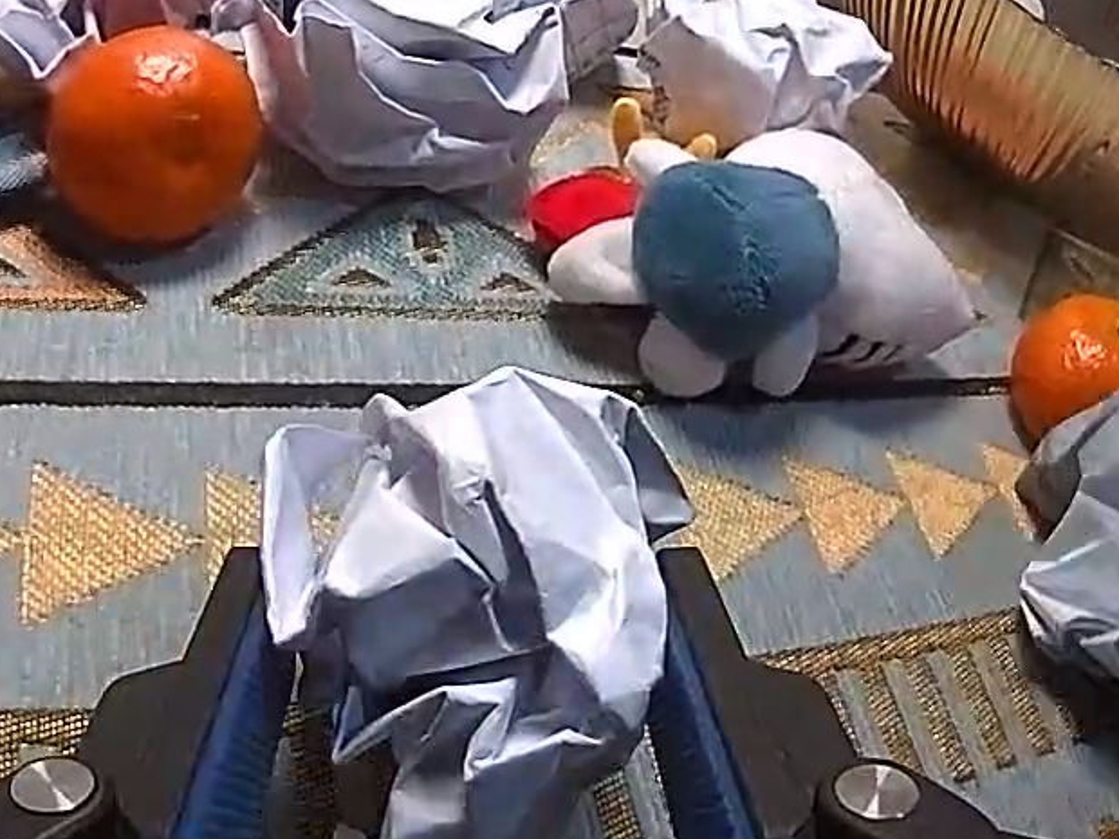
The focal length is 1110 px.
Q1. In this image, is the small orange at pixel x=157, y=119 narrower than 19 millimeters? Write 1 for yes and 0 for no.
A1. 0

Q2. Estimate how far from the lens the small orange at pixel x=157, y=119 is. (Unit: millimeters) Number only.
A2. 188

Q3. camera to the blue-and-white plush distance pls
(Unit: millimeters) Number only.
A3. 191

